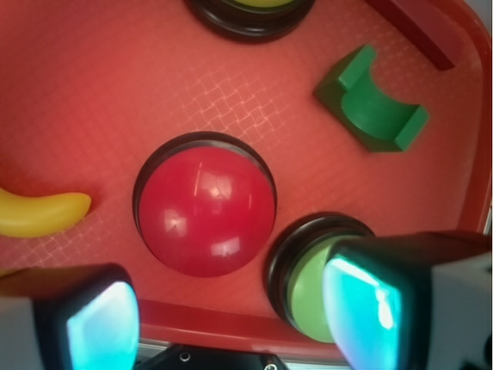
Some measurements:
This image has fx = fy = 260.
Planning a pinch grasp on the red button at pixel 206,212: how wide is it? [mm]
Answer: 69 mm
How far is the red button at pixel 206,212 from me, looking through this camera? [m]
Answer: 0.126 m
